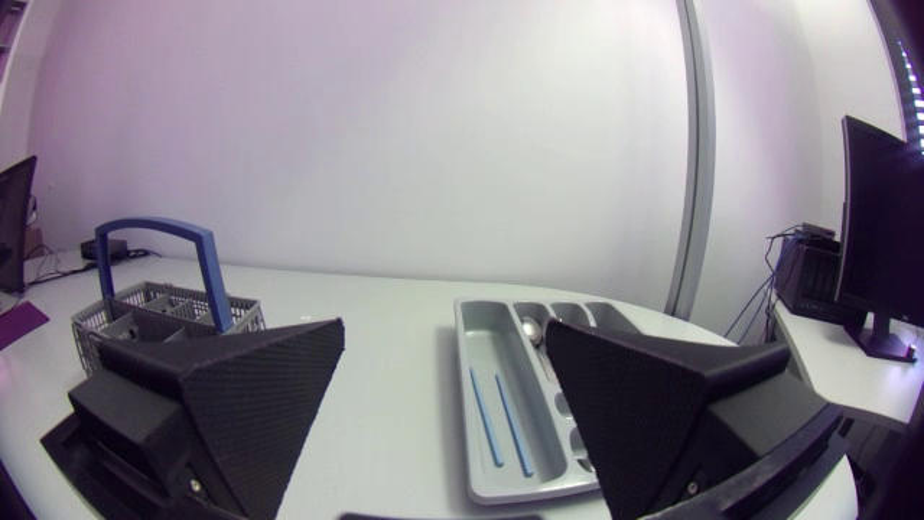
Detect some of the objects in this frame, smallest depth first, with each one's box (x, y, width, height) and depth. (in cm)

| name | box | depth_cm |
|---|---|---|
| gray cutlery tray | [455, 299, 183, 205] | 28.5 |
| metal spoon | [521, 316, 38, 68] | 50.6 |

